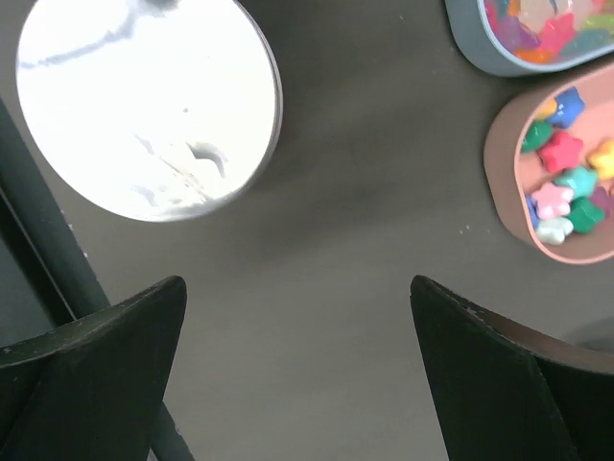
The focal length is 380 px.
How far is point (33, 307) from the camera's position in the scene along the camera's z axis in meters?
0.247

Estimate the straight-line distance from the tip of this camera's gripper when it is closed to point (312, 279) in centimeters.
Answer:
10.6

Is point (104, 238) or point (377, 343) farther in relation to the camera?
point (377, 343)

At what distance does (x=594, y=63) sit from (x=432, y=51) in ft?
0.271

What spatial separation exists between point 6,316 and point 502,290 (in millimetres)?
338

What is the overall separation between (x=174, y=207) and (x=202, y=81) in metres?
0.044

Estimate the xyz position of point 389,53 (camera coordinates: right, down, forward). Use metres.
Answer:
(0.048, -0.104, 0.216)

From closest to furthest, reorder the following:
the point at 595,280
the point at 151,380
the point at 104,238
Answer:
1. the point at 151,380
2. the point at 104,238
3. the point at 595,280

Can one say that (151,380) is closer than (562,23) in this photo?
Yes

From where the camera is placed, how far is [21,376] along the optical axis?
64 millimetres

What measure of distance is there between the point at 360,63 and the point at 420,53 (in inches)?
1.41

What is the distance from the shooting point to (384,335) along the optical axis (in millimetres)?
270

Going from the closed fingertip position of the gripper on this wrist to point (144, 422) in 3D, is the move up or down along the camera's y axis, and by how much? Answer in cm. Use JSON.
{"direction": "down", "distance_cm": 3.6}

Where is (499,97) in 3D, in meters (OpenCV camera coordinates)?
(0.117, -0.083, 0.227)

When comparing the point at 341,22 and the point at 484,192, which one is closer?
the point at 341,22

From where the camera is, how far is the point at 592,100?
8.80 inches

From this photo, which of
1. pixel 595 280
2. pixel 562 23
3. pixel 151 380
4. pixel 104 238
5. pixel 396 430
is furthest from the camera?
pixel 396 430

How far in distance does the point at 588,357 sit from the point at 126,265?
0.797 ft

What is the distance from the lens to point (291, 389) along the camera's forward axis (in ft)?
0.912

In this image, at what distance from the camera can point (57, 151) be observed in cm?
12.6

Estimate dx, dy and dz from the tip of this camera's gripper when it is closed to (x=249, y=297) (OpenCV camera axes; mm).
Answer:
(-35, 23, 106)

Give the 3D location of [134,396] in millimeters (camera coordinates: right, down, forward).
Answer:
(-49, 46, 105)

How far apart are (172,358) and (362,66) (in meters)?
0.183

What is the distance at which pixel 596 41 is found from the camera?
20.0 centimetres

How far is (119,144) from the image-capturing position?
0.413 feet

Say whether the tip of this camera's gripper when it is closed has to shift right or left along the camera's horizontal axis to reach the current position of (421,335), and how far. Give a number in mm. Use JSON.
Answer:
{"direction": "right", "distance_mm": 45}

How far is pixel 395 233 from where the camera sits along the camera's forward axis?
248 mm
